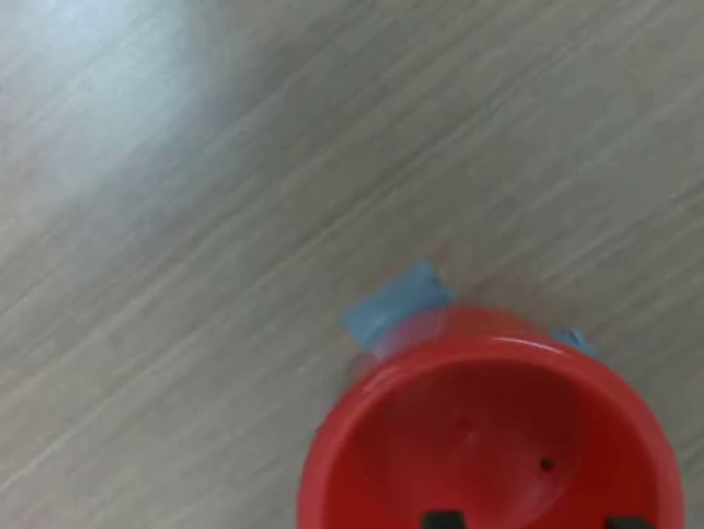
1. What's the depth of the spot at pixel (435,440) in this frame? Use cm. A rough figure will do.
About 28 cm.
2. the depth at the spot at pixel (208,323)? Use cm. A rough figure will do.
Roughly 29 cm from the viewpoint.
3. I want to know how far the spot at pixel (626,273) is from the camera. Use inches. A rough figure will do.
11 in.
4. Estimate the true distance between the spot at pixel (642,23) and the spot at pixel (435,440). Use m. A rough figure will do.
That's roughly 0.15 m.
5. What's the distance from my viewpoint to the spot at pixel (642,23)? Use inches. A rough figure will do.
11 in or so.
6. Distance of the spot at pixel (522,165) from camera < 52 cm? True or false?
True
